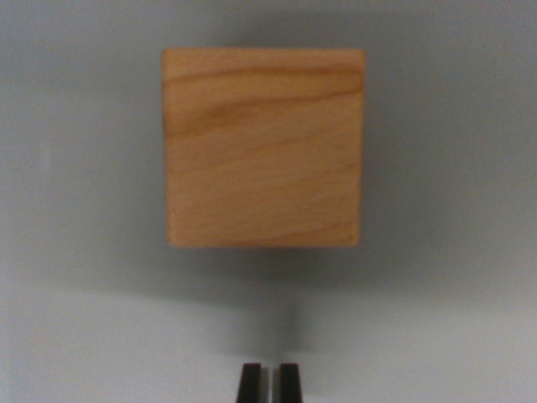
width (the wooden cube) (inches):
1.7
